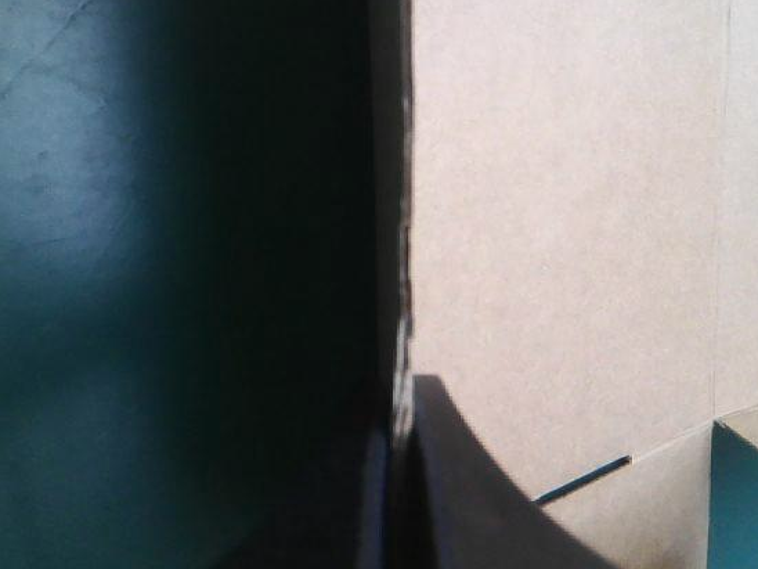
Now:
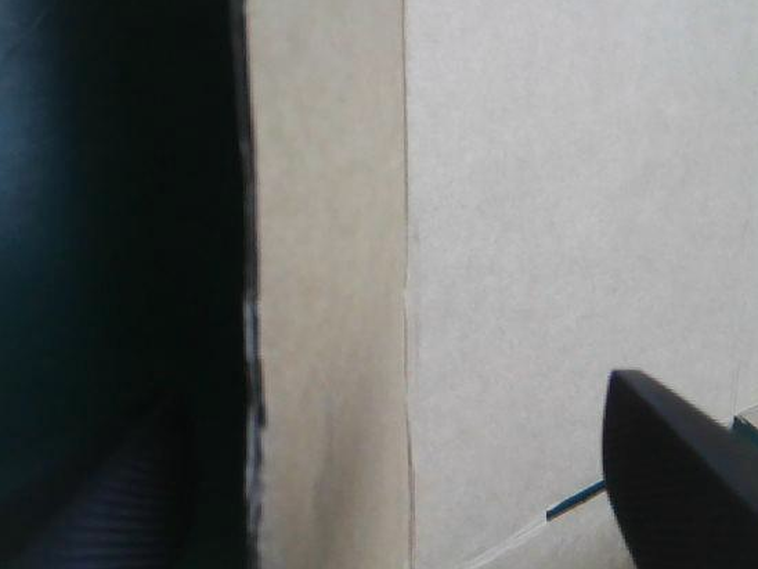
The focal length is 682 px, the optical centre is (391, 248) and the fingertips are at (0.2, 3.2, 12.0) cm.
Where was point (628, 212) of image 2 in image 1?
[594, 218]
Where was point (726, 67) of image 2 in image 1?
[684, 86]
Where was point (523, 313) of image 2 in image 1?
[497, 310]
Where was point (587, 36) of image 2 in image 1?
[546, 57]
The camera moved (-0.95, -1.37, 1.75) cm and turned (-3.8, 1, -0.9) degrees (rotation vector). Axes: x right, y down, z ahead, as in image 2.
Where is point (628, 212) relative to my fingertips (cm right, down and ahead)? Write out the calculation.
Same point in image 1: (594, 218)
Lens distortion: small
With the camera's turn undone = (594, 218) rotated by (3.8, -1, 0.9) degrees = (583, 176)
Parallax in x = 583 − 628 = -45 px
Pixels from centre = 583 − 391 = 192 px
Depth = (focal length × move right − pixels from centre × move ahead) / parallax = (682 × (-0.95) − 192 × 1.75) / (-45) = (-647.9 − 336) / (-45) = -983.9 / (-45) = 21.9 cm
Right of the camera = (x − centre x) × depth / focal length = (628 − 391) × 21.9 / 682 = 7.6 cm
Down from the camera = (y − centre y) × depth / focal length = (212 − 248) × 21.9 / 682 = -1.2 cm
Offset = (right, down, depth) − fingertips = (7.6, -1.2, 21.9) − (0.2, 3.2, 12.0) = (7.4, -4.4, 9.9) cm
Is that point where the fingertips would close? no
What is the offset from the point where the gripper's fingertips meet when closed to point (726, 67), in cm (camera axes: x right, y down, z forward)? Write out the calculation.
Same point in image 1: (684, 86)
Lens distortion: small
With the camera's turn undone = (684, 86) rotated by (3.8, -1, 0.9) degrees = (678, 43)
Parallax in x = 678 − 726 = -48 px
Pixels from centre = 678 − 391 = 287 px
Depth = (focal length × move right − pixels from centre × move ahead) / parallax = (682 × (-0.95) − 287 × 1.75) / (-48) = (-647.9 − 502.25) / (-48) = -1150.15 / (-48) = 24.0 cm
Right of the camera = (x − centre x) × depth / focal length = (726 − 391) × 24.0 / 682 = 11.8 cm
Down from the camera = (y − centre y) × depth / focal length = (67 − 248) × 24.0 / 682 = -6.4 cm
Offset = (right, down, depth) − fingertips = (11.8, -6.4, 24.0) − (0.2, 3.2, 12.0) = (11.6, -9.6, 12.0) cm
Is that point where the fingertips would close? no
